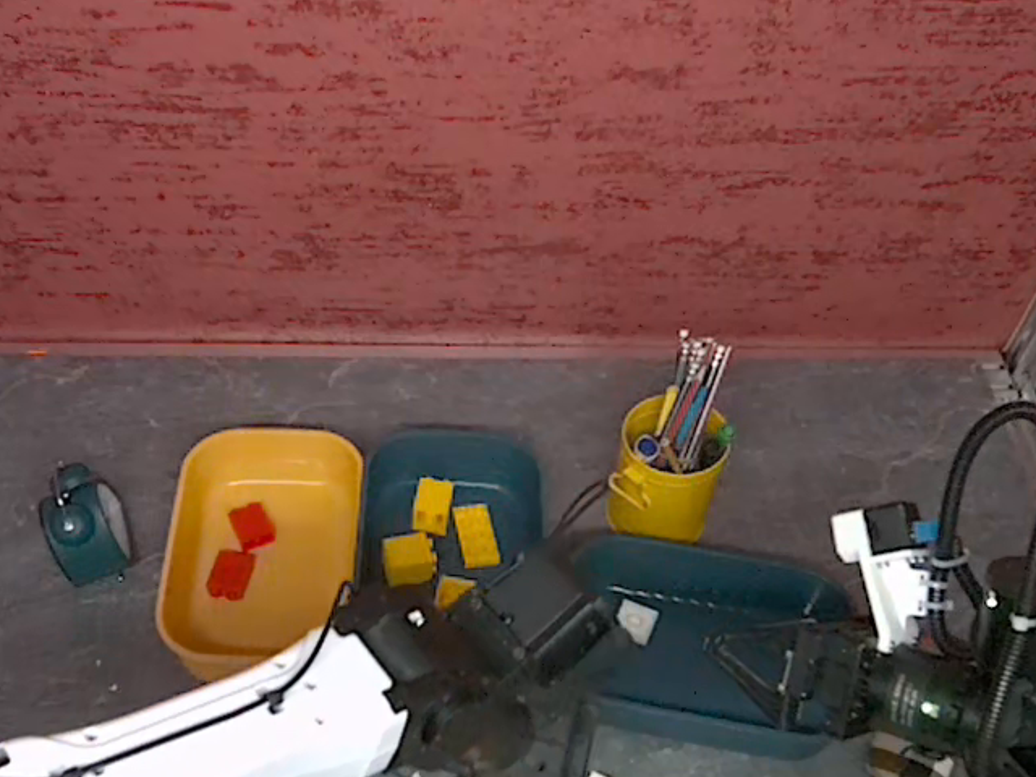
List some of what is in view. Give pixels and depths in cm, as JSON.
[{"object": "small teal bottle", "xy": [88, 518], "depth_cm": 100.6}, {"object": "yellow pen cup", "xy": [664, 486], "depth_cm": 101.9}, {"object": "pens in cup", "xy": [703, 366], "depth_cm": 101.0}]
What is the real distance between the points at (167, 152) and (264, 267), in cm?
15.9
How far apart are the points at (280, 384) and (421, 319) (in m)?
0.166
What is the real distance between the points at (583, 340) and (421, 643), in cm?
76.6
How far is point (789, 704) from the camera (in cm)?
71.6
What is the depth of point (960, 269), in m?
1.209
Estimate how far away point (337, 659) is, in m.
0.558
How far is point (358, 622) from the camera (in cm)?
57.8
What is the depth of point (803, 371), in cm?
124.4
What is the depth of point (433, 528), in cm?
108.8
